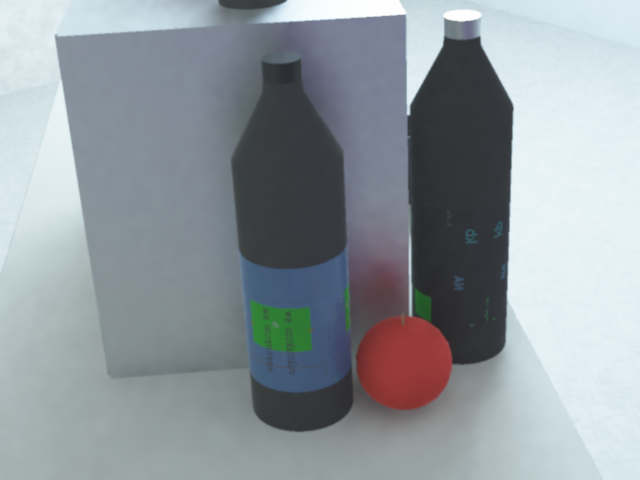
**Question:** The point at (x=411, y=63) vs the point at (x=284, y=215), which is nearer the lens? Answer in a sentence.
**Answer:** Comparing the point at (x=411, y=63) with the point at (x=284, y=215), the nearer to the camera is the point at (x=284, y=215).

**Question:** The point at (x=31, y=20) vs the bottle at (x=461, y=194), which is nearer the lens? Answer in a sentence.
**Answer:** Comparing the point at (x=31, y=20) with the bottle at (x=461, y=194), the nearer to the camera is the bottle at (x=461, y=194).

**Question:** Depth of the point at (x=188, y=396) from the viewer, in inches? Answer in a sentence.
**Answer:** From the viewpoint of this photo, the point at (x=188, y=396) is 39 inches away.

